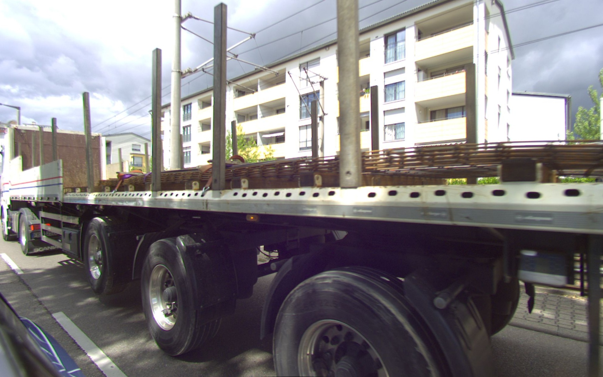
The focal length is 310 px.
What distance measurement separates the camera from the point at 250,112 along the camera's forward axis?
1.90 metres

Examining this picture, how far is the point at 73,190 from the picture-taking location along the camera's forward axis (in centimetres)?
479

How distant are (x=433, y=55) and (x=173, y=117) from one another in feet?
6.49

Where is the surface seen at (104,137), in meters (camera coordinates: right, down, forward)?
(-6.55, -1.66, 10.65)

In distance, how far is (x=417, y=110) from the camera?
1.21 metres

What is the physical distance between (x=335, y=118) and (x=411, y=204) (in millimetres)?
3315

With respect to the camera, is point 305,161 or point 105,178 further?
point 105,178

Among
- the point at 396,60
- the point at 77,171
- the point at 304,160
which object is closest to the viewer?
the point at 396,60

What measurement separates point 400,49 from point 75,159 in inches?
454

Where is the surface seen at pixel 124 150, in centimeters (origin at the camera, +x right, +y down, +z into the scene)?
(-520, -109, 947)

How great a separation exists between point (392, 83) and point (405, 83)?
0.05 meters

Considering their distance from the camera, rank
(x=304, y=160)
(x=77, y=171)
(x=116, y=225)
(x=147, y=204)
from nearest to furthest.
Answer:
(x=304, y=160) < (x=147, y=204) < (x=116, y=225) < (x=77, y=171)

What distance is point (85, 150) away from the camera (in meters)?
10.2

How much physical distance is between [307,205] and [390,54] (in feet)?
3.69

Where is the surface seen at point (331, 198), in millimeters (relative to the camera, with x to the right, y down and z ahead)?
(187, 55, 1698)

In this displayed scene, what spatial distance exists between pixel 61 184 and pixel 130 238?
3922 mm

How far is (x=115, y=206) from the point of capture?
133 inches

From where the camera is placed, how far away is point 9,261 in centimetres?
738

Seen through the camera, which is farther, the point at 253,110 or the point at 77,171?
the point at 77,171

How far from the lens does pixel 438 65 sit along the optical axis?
122 centimetres

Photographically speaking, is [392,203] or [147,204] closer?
[392,203]

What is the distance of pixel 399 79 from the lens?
1252mm

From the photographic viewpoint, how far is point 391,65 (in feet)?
4.22
